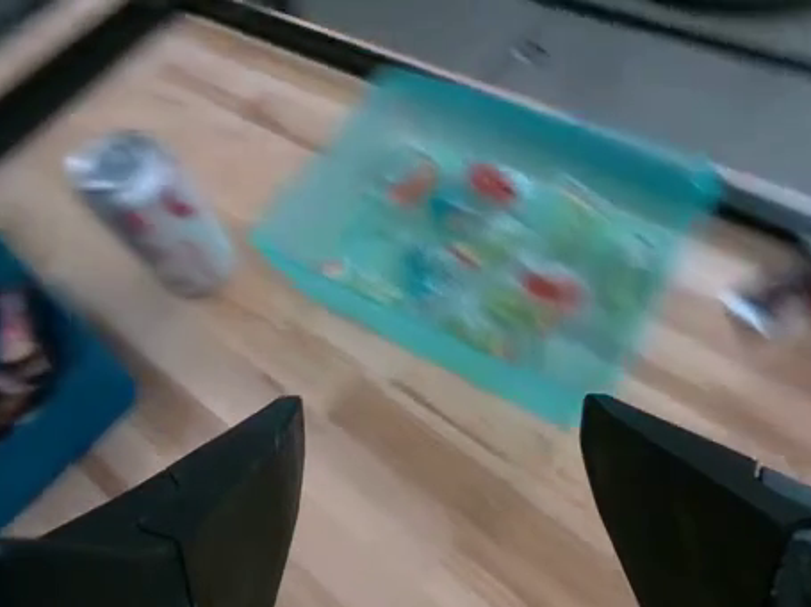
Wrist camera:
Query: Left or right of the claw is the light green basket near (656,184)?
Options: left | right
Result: right
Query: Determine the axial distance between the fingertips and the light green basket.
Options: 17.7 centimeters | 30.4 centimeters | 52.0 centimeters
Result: 30.4 centimeters
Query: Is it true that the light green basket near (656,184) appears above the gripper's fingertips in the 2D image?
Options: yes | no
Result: yes
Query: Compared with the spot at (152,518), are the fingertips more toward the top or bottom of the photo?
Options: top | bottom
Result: top
